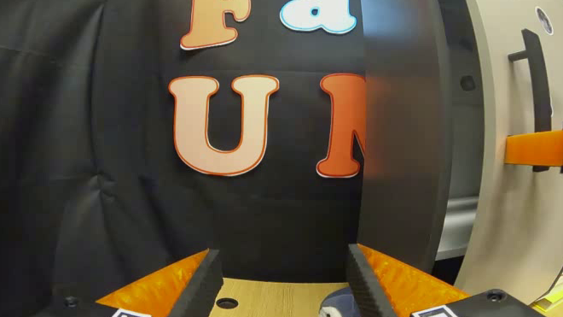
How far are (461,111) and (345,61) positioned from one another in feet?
1.13

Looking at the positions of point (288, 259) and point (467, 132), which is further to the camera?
point (288, 259)

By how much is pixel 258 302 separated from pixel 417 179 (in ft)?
1.80

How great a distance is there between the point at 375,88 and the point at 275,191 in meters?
0.39

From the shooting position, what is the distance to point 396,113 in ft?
1.26

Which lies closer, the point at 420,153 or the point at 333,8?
the point at 420,153

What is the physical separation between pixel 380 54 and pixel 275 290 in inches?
28.10

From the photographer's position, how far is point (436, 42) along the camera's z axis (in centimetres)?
23.9

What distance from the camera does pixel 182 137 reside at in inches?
28.15

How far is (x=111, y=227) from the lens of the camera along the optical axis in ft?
2.28

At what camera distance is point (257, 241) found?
72.5 centimetres

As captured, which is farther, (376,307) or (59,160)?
(59,160)

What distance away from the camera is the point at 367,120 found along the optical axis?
0.55m

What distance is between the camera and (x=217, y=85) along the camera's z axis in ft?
2.30

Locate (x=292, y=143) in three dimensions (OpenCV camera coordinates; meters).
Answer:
(0.027, -0.042, 0.688)

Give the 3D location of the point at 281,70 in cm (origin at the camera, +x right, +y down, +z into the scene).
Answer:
(-0.1, -26.6, 68.6)

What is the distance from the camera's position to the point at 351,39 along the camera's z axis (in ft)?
2.21

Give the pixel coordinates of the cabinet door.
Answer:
[530,100]
